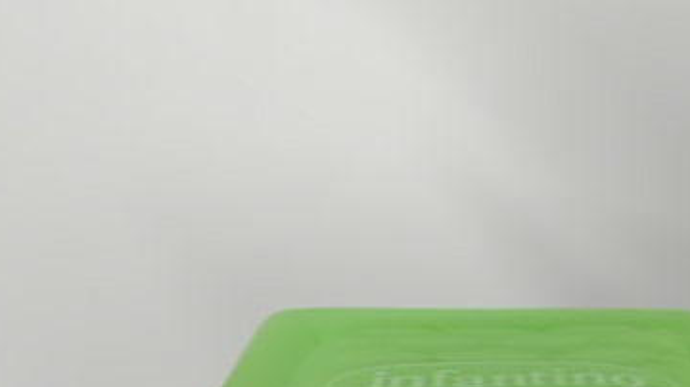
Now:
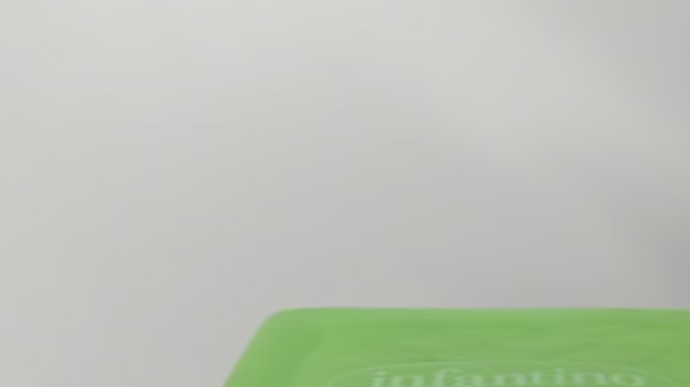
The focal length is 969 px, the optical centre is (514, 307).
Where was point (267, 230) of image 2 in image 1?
out of view
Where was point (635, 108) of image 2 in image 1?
out of view
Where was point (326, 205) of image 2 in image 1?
out of view
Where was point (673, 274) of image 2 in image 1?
out of view
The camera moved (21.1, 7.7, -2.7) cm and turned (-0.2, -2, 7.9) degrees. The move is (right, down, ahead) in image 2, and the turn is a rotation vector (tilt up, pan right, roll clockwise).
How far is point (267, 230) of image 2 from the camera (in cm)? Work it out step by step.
Match in image 1: out of view, so can't triangulate
Estimated depth: about 27.3 cm
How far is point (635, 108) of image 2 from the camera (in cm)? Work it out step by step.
Match in image 1: out of view, so can't triangulate
Estimated depth: about 26.5 cm
